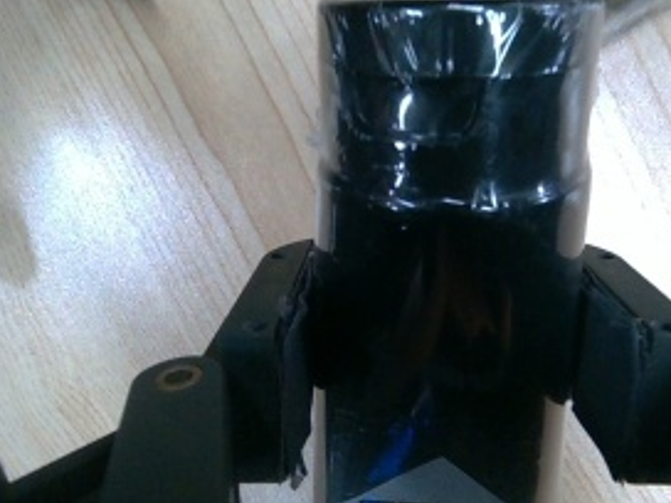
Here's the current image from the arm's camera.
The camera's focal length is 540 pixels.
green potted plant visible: false
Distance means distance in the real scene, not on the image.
the point at <53, 200> / the point at <240, 62> distance: 0.057 metres
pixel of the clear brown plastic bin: clear brown plastic bin not visible
pixel of the black bottle: <450, 203>
